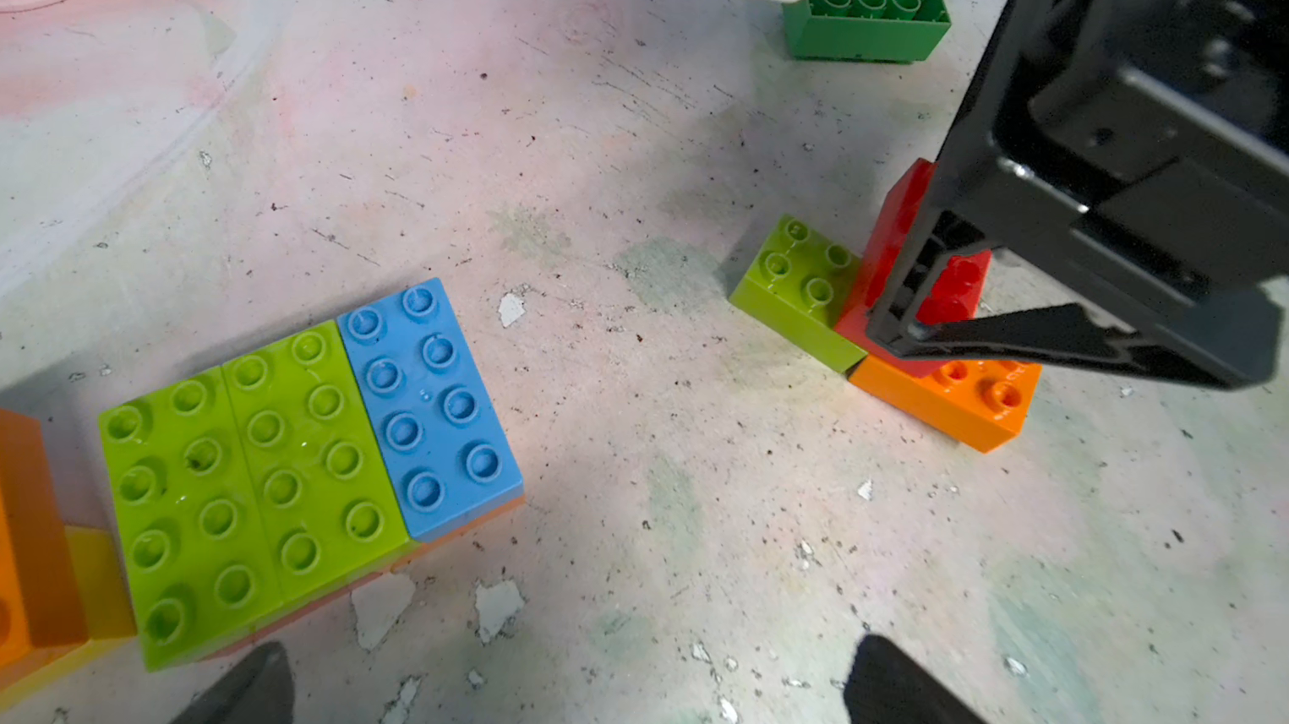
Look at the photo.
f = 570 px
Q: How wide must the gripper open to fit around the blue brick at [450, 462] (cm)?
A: About 3.1 centimetres.
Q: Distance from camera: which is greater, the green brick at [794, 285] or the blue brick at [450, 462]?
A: The green brick.
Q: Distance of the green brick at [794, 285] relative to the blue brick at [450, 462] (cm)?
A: About 12.7 centimetres.
